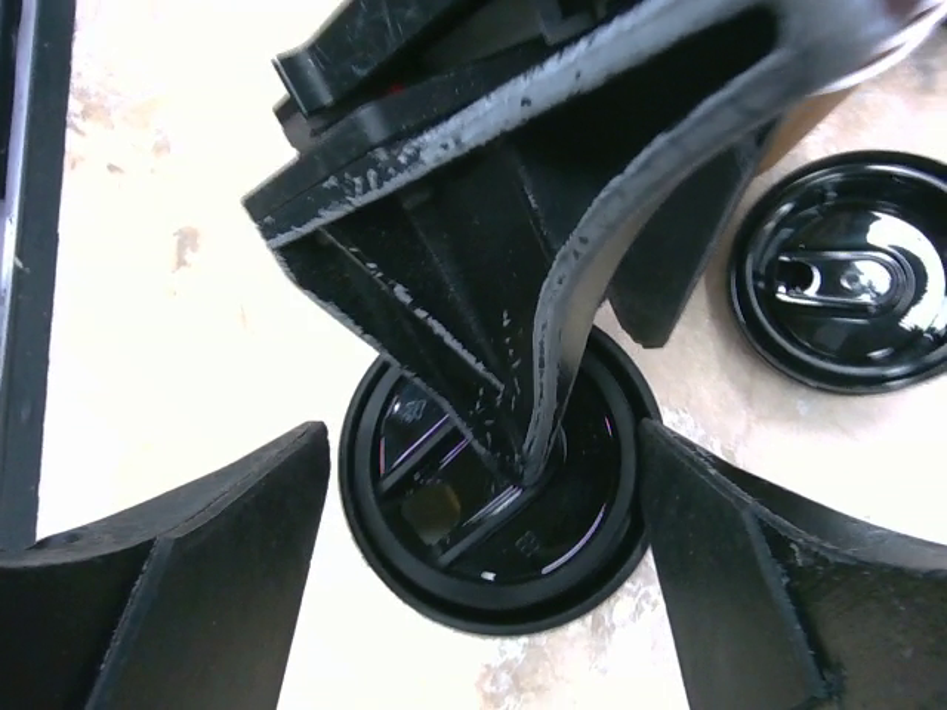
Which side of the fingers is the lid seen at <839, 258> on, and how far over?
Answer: 0.137 m to the right.
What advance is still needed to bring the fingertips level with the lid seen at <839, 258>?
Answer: 0.091 m.
